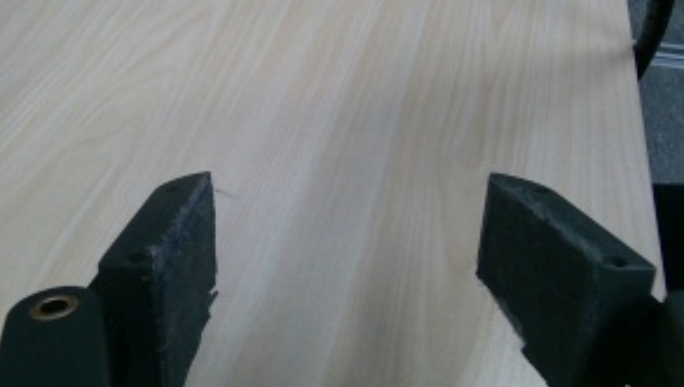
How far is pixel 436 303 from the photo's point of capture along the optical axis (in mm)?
184

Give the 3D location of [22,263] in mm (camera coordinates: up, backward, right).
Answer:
(-29, -197, -130)

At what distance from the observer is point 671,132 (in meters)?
1.094

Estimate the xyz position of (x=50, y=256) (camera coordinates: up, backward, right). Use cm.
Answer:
(-2.6, -19.9, -11.9)

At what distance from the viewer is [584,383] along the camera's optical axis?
0.258 ft

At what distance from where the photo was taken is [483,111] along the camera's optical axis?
0.243 meters

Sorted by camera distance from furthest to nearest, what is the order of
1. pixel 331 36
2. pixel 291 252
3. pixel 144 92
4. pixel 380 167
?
pixel 331 36 → pixel 144 92 → pixel 380 167 → pixel 291 252

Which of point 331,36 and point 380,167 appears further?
point 331,36

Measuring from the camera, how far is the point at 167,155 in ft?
0.759

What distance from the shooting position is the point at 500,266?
10.2 centimetres

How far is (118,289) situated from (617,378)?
0.073 metres

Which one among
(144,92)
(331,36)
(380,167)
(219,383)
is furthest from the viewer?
(331,36)

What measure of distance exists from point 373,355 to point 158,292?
117mm

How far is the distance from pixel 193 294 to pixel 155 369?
0.016m

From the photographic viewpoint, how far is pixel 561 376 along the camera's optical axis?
82mm

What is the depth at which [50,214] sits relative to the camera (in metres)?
0.212

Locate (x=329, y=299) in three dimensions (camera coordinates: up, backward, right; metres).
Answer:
(-0.038, -0.186, -0.005)

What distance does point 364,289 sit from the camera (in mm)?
188

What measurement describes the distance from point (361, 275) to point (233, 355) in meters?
0.054

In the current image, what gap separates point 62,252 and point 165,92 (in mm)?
99

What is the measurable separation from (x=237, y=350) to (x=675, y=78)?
1.323m

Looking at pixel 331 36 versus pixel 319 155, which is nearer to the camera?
pixel 319 155

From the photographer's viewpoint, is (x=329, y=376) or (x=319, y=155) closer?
(x=329, y=376)
